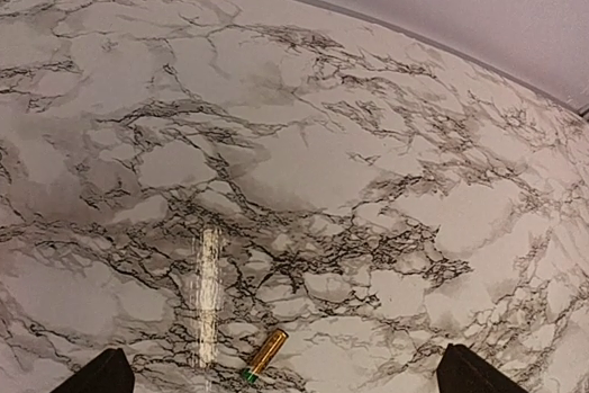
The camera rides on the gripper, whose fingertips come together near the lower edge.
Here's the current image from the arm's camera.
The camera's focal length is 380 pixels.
Question: After going 0.051 m forward, am I still short of the gold-tipped battery?
Answer: Yes

